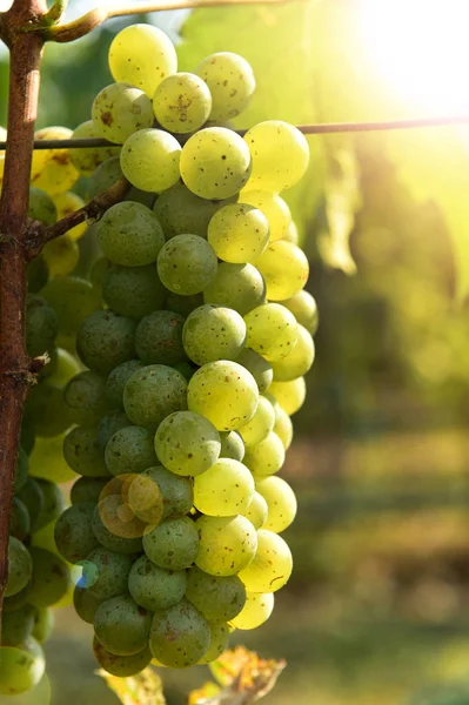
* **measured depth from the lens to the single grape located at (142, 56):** 29.6 cm
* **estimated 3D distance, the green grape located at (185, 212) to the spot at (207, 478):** 5.6 cm
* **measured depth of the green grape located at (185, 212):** 28.2 cm
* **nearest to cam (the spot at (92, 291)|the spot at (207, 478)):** the spot at (207, 478)
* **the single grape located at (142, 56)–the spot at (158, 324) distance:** 6.1 cm
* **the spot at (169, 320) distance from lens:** 27.8 cm
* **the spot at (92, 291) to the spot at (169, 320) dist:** 4.0 cm
